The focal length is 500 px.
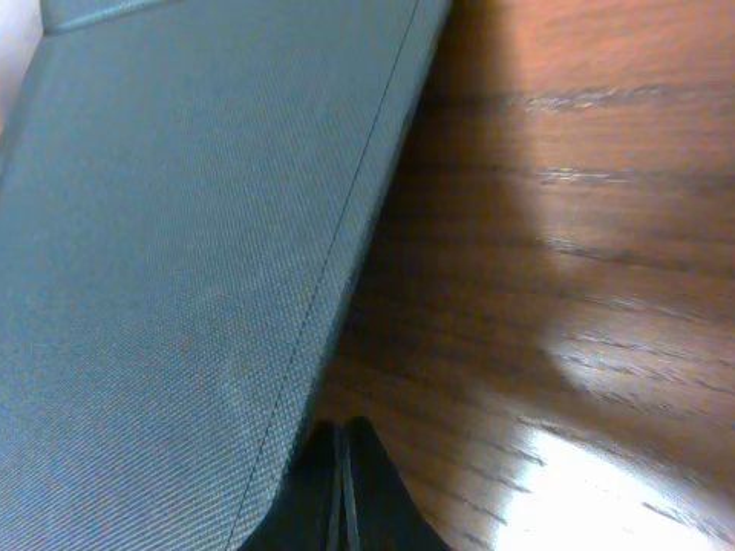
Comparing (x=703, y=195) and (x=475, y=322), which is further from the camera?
(x=475, y=322)

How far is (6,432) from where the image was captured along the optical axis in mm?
123

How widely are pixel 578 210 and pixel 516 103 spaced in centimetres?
2.0

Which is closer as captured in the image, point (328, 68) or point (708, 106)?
point (708, 106)

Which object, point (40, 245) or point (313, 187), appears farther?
point (40, 245)

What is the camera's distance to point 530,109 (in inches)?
3.24

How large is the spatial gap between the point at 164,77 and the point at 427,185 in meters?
0.080

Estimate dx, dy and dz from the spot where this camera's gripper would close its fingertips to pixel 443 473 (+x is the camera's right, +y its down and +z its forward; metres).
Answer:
(0.023, 0.009, 0.015)

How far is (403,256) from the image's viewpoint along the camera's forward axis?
10.4 centimetres

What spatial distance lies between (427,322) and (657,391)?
0.136ft

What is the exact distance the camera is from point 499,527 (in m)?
0.102

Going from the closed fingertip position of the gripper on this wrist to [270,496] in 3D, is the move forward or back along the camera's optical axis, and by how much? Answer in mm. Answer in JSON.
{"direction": "back", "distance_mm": 19}

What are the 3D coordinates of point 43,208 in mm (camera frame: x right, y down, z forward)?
(-103, -21, 151)

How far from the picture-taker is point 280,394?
80mm

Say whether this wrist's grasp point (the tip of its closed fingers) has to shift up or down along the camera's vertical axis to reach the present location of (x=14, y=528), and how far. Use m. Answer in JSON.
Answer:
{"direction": "down", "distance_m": 0.025}

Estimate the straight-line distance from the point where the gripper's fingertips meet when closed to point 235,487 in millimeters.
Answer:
22

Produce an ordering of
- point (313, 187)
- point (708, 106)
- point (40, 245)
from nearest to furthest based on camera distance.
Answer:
point (708, 106) → point (313, 187) → point (40, 245)

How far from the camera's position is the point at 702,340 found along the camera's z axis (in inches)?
2.91

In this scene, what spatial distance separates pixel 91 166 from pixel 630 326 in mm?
140

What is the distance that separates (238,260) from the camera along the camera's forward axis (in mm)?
94

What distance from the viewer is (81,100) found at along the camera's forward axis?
0.510 ft

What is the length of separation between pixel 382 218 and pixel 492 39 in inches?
1.55

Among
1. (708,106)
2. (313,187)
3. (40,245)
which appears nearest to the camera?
(708,106)

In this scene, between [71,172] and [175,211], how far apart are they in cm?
6.2

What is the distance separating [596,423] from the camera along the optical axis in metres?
0.086

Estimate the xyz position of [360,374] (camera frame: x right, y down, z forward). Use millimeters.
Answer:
(-2, 24, 119)

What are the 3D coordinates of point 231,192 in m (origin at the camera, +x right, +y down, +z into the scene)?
(-0.028, -0.017, 0.101)
